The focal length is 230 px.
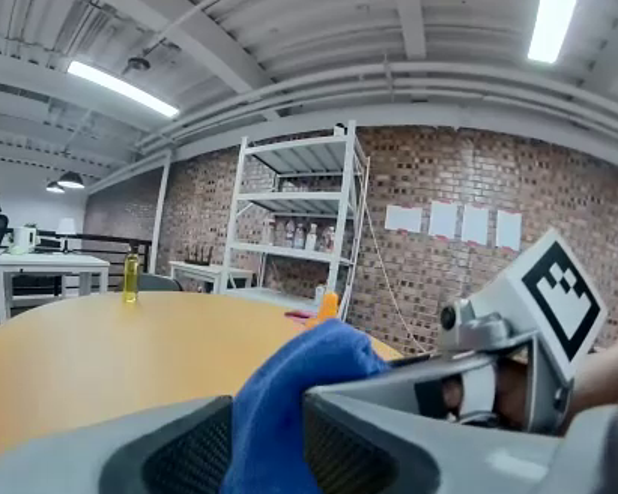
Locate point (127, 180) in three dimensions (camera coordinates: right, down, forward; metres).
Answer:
(-3.832, -1.616, 3.998)

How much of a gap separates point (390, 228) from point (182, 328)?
1.891 metres

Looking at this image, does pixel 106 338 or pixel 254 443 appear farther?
pixel 106 338

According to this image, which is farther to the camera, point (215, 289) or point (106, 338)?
point (215, 289)

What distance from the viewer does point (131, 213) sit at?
3748 mm

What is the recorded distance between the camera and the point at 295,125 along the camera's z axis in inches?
100.77

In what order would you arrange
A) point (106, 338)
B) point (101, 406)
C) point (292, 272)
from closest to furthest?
point (101, 406)
point (106, 338)
point (292, 272)

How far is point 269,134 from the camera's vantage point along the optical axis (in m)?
2.679

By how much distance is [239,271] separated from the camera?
230.1 centimetres

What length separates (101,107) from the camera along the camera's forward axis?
6.782 feet

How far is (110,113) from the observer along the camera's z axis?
7.256ft

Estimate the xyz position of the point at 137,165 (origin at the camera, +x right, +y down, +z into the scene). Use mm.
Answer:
(-3238, -1741, 3666)

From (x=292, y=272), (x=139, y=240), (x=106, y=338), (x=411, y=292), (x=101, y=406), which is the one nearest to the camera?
(x=101, y=406)

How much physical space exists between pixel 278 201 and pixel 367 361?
189.2 cm

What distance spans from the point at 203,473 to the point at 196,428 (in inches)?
0.94

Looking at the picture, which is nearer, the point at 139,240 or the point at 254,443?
the point at 254,443

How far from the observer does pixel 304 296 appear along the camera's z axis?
7.424 ft

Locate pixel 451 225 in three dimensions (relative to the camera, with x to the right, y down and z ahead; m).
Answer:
(1.200, -0.205, 1.839)

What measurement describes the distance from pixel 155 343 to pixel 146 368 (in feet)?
0.344

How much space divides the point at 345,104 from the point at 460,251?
1.853 meters

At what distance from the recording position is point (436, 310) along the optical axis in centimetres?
178.8

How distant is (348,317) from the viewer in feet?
6.759

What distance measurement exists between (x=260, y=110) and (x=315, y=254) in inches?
75.22
